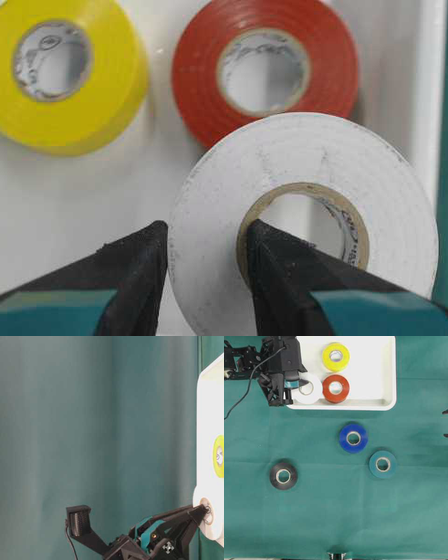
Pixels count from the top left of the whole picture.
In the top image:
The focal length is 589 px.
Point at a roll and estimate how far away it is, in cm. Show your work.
Location: (297, 154)
Edge pixels: (173, 289), (415, 174)
Apparent size = √((415 - 173)² + (289 - 174)²) = 268 px
Actual size ≈ 7.0 cm
Distance = focal length × actual size / apparent size = 589 × 7.0 / 268 = 15.4 cm
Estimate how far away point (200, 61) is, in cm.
23.9
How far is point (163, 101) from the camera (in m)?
0.261
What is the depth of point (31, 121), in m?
0.253
